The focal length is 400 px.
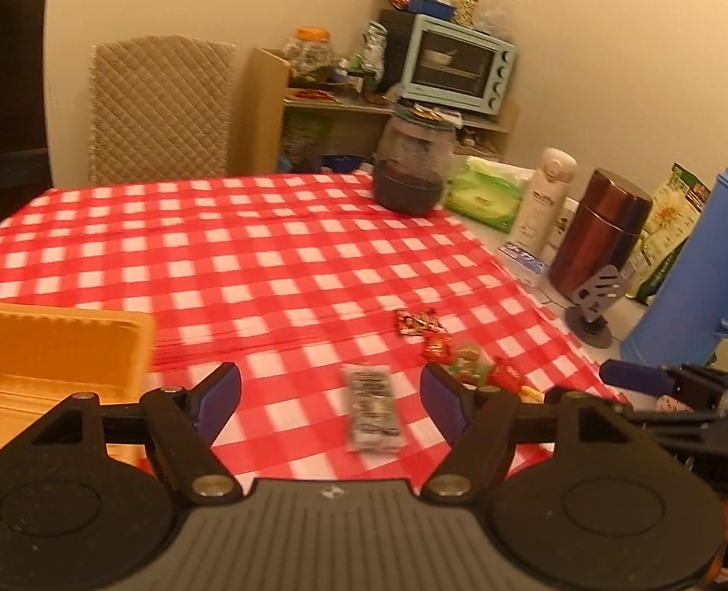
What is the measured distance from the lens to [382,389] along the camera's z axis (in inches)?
13.59

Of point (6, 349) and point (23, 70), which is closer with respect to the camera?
point (6, 349)

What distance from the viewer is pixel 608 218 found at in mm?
505

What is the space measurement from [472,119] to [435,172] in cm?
89.4

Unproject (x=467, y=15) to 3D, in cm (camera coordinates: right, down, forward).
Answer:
(37.5, -94.4, 110.3)

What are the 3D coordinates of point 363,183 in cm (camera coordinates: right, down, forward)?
(0.1, -20.8, 73.3)

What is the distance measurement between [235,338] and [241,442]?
11.4cm

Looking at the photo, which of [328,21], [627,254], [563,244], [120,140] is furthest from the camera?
[328,21]

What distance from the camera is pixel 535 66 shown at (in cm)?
119.3

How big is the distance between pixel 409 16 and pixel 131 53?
0.867m

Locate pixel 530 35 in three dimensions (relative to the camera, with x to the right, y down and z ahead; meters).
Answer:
(0.636, -0.931, 1.158)

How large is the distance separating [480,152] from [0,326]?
1.459 m

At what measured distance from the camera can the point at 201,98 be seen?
3.295 feet

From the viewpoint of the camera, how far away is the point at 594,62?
96.5cm

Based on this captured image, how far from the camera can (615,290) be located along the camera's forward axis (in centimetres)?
47.8

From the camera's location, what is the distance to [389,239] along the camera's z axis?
0.590m

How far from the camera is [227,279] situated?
0.439m

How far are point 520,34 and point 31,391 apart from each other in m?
1.670

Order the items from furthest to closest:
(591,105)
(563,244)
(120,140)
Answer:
(591,105), (120,140), (563,244)

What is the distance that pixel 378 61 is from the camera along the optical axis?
121.0 cm

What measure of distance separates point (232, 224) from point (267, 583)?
20.74 inches

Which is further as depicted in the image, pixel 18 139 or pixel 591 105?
pixel 18 139

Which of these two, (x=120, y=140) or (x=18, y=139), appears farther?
(x=18, y=139)
